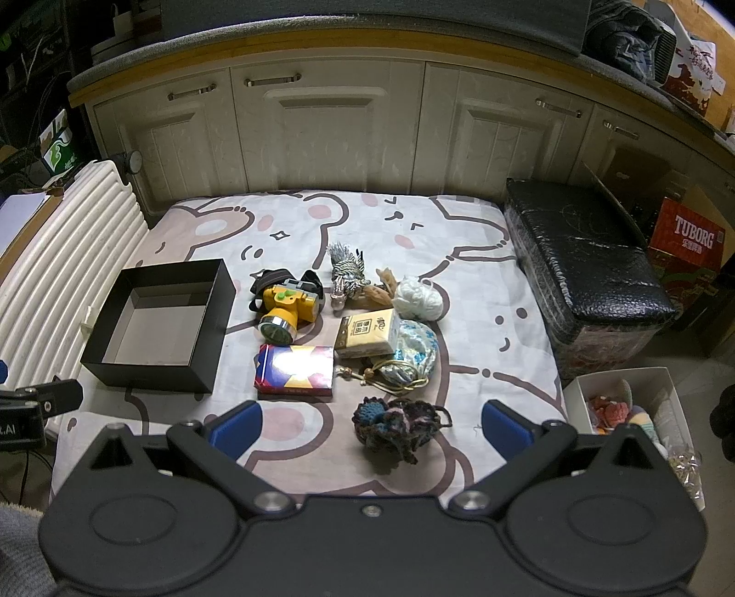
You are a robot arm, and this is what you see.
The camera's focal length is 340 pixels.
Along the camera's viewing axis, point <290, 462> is 349 mm out.
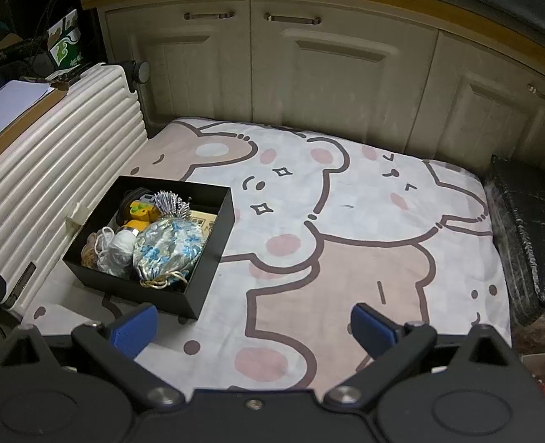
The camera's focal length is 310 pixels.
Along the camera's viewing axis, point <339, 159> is 591 mm out.
